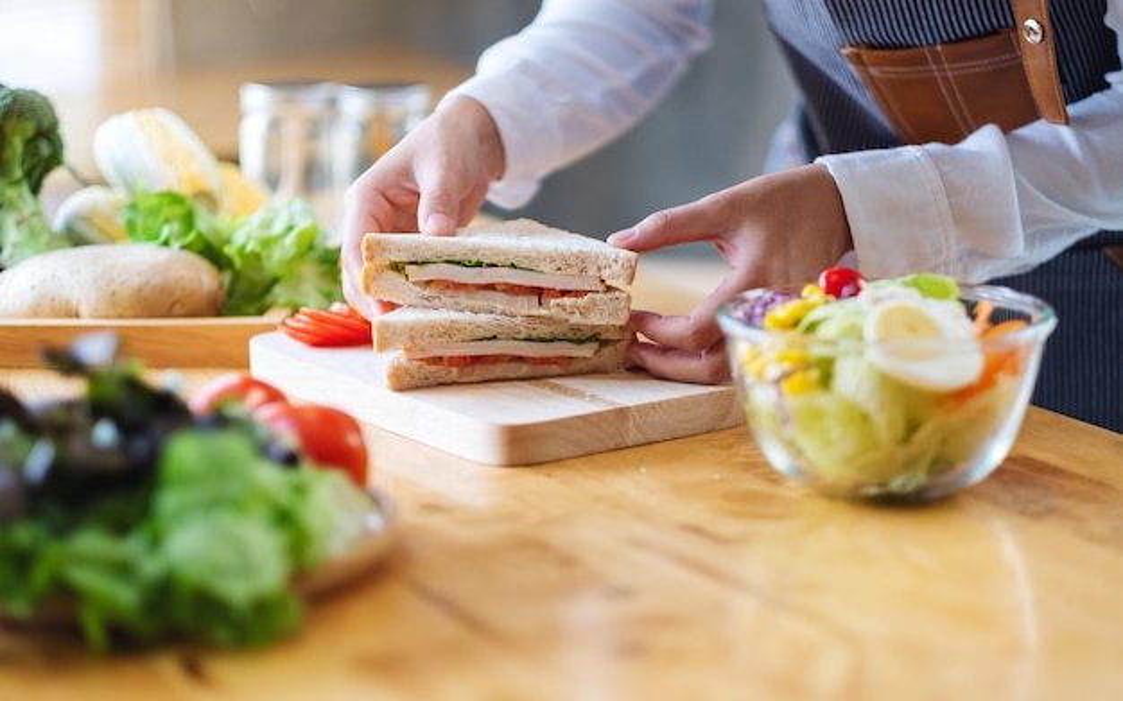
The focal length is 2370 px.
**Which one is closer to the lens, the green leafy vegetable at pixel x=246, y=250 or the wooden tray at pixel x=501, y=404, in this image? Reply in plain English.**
The wooden tray is closer.

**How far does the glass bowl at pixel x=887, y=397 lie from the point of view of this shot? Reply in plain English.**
Roughly 1.03 m.

